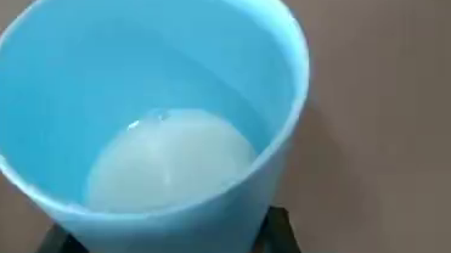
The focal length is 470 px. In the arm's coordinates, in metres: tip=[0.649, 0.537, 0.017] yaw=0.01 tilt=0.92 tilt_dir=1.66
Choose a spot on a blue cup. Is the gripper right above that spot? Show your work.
Blue cup: at (145, 118)
Going straight down, the gripper lands at: (177, 224)
Gap right in the picture ≈ -0.011 m
Gap up in the picture ≈ 0.033 m
Picture right, in the arm's axes = (cos(yaw), sin(yaw)) = (cos(0.01), sin(0.01)) = (1.000, 0.010)
Picture up, in the arm's axes = (-sin(yaw), cos(yaw)) = (-0.010, 1.000)
Move = gap right · picture right + gap up · picture up = -0.011 · (1.000, 0.010) + 0.033 · (-0.010, 1.000) = (-0.011, 0.033) m
Goal = tip + move = (0.649, 0.537) + (-0.011, 0.033) = (0.638, 0.570) m
Distance to move = √((-0.011)² + 0.033²) = 0.035 m
Lined up (within 0.02 m)? 0.035 ≥ 0.02, so no
